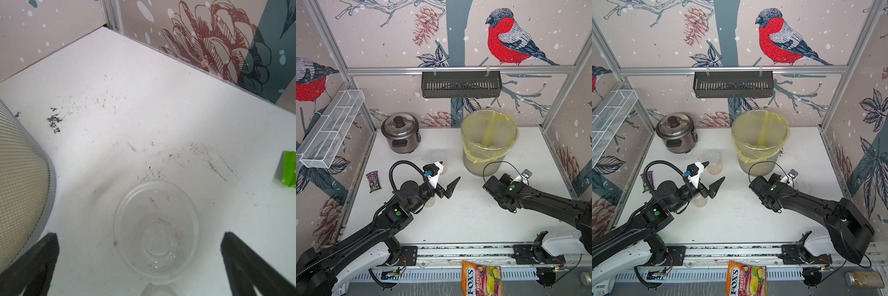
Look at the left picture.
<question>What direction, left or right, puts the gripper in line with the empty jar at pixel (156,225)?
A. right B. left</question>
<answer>A</answer>
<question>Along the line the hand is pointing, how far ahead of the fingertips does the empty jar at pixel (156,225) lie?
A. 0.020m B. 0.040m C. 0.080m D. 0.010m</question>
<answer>C</answer>
